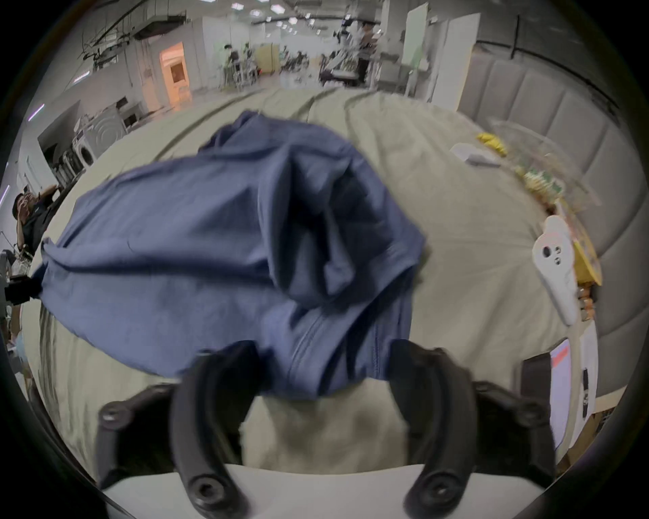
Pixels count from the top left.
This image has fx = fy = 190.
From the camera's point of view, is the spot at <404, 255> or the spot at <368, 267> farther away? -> spot at <368, 267>
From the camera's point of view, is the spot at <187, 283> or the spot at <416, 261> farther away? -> spot at <187, 283>
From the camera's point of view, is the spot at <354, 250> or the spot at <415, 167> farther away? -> spot at <415, 167>
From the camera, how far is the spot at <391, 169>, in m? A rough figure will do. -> 0.21
